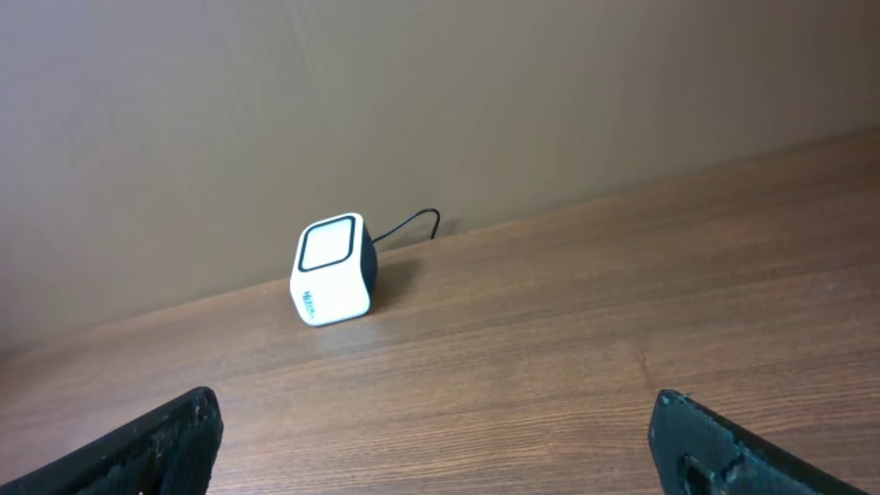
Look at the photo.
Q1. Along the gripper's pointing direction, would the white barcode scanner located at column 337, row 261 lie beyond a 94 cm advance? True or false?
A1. False.

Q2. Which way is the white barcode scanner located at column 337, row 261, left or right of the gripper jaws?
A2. Left.

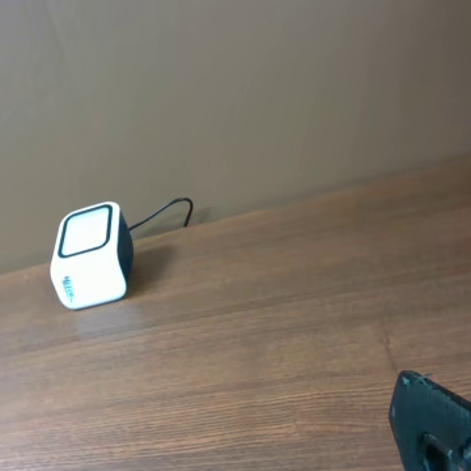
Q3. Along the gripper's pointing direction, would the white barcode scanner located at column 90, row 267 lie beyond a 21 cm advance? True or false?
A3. True.

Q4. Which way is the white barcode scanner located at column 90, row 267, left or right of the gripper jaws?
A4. Left.

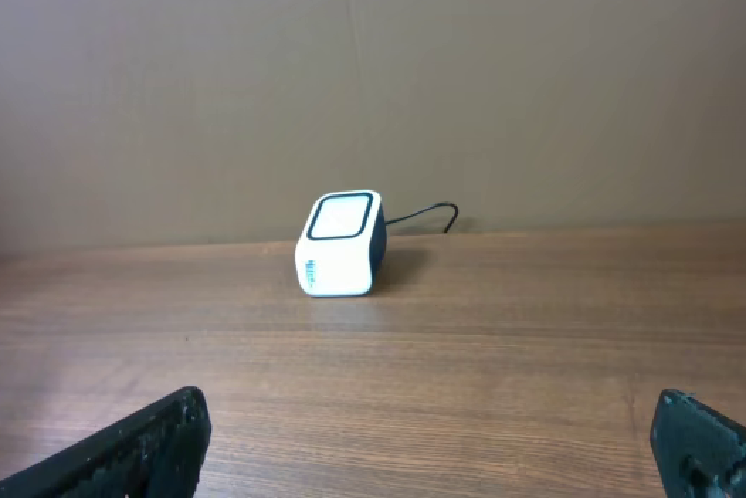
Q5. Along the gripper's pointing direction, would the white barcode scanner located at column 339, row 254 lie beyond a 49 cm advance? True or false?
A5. False.

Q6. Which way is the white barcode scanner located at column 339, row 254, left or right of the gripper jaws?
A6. Left.

